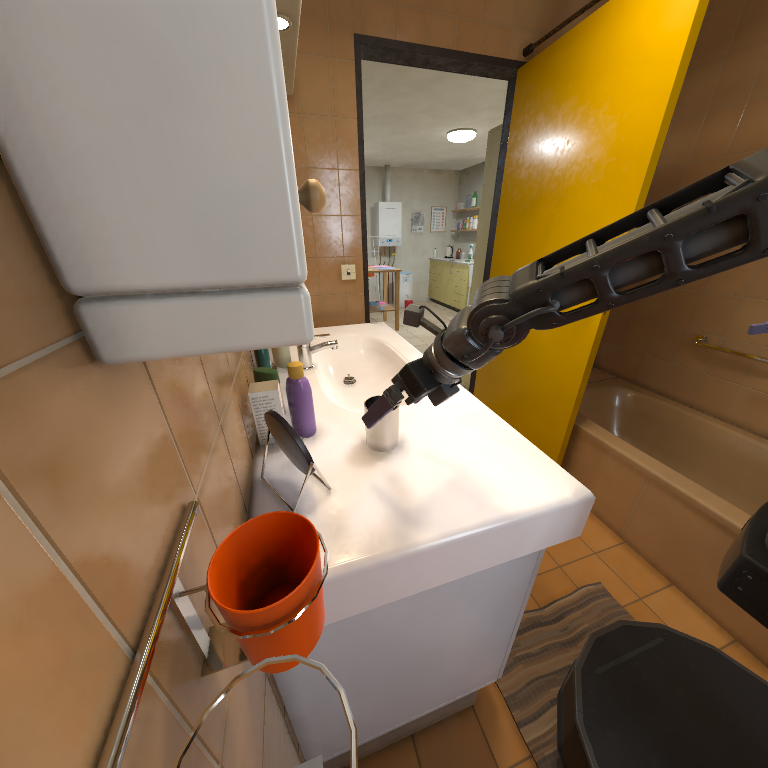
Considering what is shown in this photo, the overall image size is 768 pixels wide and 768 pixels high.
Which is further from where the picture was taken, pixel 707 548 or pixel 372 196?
pixel 372 196

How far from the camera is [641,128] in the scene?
1.039 metres

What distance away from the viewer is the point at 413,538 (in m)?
0.467

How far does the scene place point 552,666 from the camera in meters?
1.003

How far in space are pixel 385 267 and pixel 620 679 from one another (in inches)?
173.69

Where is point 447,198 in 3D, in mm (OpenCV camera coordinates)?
(1239, -3620, 5866)

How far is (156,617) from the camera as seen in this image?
0.677 ft

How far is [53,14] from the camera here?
0.131 m

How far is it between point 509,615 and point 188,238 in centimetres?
94.6

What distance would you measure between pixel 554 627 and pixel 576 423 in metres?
0.908

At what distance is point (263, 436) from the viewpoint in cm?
67.2

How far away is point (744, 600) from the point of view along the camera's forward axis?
16.18 inches

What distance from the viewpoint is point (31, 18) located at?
13.0 cm

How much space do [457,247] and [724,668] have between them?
6.482 meters

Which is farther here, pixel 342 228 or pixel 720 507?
pixel 342 228

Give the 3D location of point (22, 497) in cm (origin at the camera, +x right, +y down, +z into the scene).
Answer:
(-16.1, 5.1, 13.4)

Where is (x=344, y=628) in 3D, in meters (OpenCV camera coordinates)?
(-0.071, 0.437, 0.537)

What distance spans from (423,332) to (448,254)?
8.074ft

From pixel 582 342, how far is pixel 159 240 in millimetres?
1581

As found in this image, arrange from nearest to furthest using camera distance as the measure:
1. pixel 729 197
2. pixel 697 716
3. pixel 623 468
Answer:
1. pixel 729 197
2. pixel 697 716
3. pixel 623 468

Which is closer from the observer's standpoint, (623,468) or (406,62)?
(623,468)

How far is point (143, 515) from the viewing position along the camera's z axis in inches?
8.79

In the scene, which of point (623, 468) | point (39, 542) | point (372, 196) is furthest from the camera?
point (372, 196)
